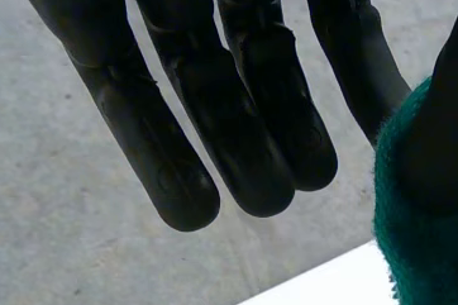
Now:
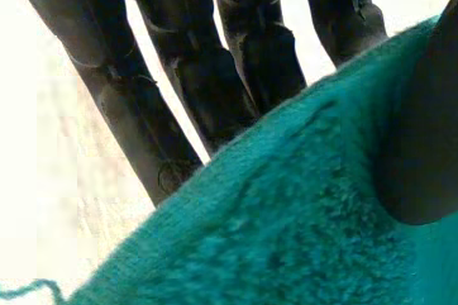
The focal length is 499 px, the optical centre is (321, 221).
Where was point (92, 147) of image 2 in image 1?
hidden
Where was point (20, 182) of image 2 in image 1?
hidden
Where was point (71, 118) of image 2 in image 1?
hidden
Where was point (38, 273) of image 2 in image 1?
hidden
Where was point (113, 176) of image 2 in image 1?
hidden
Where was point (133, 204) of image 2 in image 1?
hidden
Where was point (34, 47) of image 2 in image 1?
out of view
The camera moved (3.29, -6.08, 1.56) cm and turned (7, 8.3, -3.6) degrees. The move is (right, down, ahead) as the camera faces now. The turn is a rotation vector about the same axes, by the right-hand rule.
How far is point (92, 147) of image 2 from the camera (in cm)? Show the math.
Match in image 1: hidden, so can't triangulate
Estimated depth: about 59.5 cm
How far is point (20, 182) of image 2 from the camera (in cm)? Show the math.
Match in image 1: hidden, so can't triangulate
Estimated depth: about 55.2 cm
